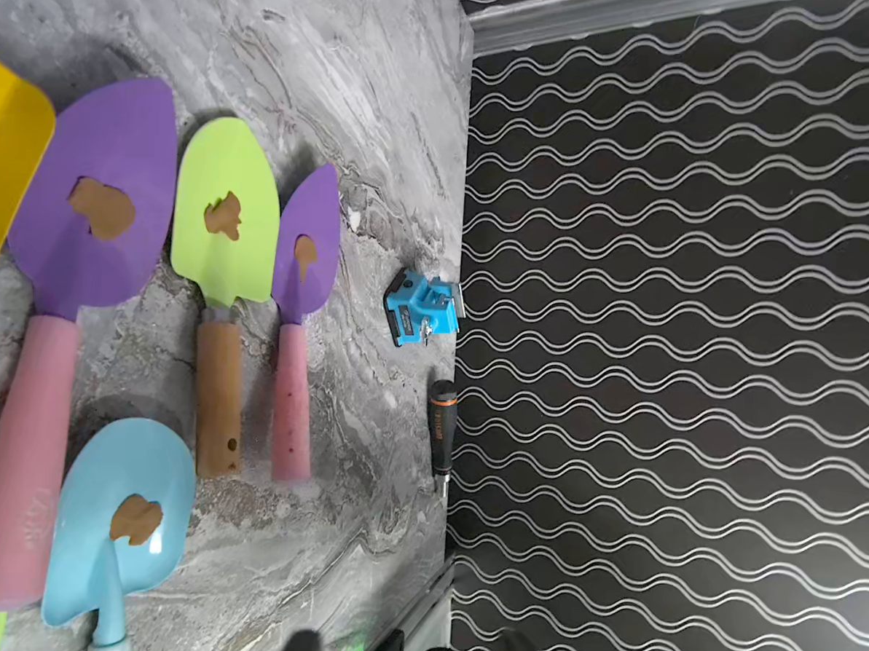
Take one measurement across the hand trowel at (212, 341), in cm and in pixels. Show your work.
True span ≈ 19.1 cm
Edges: (197, 471), (238, 119)
Apparent span = √((238 - 197)² + (471 - 119)²) = 354 px
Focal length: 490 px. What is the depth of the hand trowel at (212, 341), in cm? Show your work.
Distance from the camera = focal length × true span / apparent span = 490 × 19.1 / 354 = 26.4 cm
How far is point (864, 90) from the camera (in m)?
0.543
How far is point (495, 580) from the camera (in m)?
0.733
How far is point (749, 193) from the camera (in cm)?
58.8
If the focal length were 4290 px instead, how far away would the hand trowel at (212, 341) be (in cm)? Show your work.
Distance from the camera = focal length × true span / apparent span = 4290 × 19.1 / 354 = 231.5 cm
